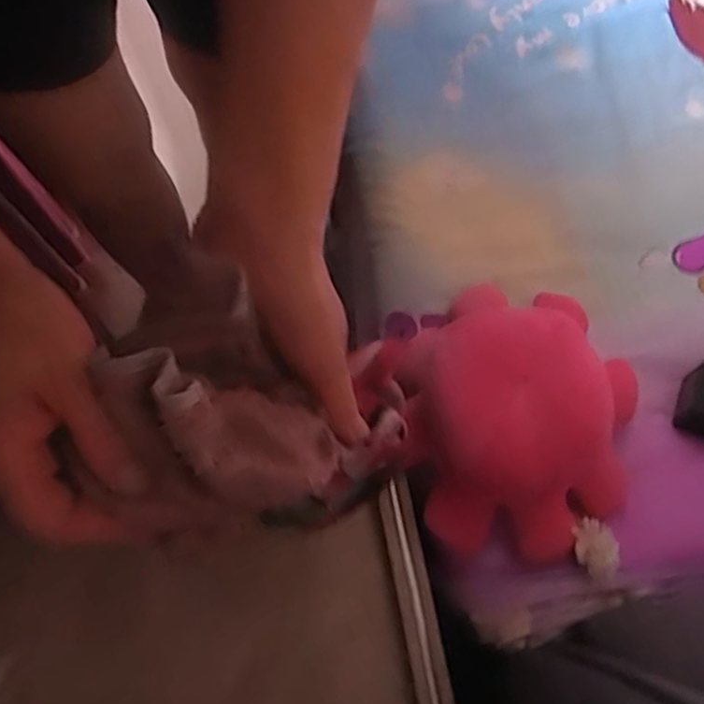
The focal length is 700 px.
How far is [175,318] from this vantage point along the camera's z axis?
12.58 inches

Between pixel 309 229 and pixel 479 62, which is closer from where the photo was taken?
pixel 309 229

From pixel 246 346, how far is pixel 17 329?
9.5cm

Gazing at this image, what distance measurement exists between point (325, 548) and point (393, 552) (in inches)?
2.14

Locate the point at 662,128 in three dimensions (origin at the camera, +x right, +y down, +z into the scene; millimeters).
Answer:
(289, -208, 639)

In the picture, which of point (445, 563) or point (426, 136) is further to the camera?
point (426, 136)

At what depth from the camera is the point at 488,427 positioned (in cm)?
45.1

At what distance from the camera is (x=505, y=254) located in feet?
1.958

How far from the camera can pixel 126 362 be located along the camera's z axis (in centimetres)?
26.6

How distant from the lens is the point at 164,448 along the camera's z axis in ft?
0.878

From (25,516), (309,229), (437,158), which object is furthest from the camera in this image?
(437,158)

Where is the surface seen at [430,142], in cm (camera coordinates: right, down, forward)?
(7.2, -19.1, 63.5)

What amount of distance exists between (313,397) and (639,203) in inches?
16.57

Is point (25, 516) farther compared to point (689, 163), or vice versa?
point (689, 163)

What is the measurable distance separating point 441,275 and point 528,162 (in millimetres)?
138

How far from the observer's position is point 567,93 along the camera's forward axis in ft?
2.123

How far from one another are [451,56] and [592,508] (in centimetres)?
43.3

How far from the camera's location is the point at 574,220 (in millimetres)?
609

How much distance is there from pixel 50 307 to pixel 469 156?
1.469 feet

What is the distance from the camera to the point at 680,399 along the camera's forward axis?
1.812 feet

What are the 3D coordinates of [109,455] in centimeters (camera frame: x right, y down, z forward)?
(-9.5, 4.1, 27.8)

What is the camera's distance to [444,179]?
0.624 m

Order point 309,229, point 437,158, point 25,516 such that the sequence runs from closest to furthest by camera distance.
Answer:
point 25,516, point 309,229, point 437,158
